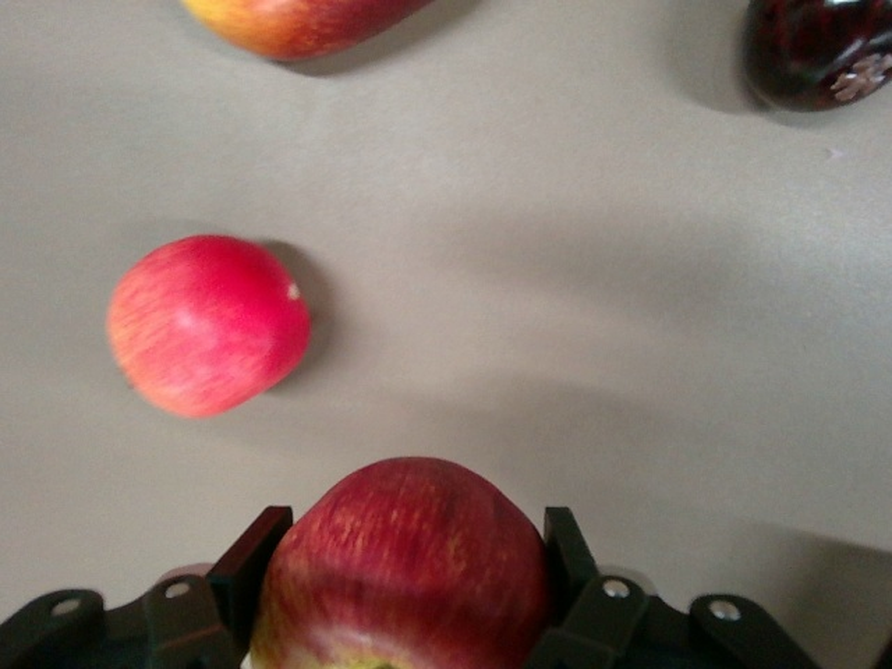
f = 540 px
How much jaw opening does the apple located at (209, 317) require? 3.0 in
